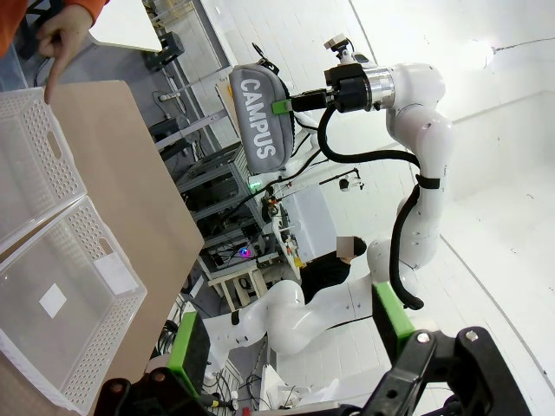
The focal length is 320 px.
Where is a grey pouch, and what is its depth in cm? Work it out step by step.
Location: (266, 133)
Opposite edges: (253, 63), (274, 171)
Size in pixels = √((274 − 253)² + (171 − 63)²) = 110 px
Real size ≈ 20.5 cm
Depth = focal length × real size ÷ size in pixels = 320 × 20.5 ÷ 110 = 59.6 cm
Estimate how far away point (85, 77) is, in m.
1.887
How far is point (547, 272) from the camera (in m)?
2.247
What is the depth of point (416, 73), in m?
0.520
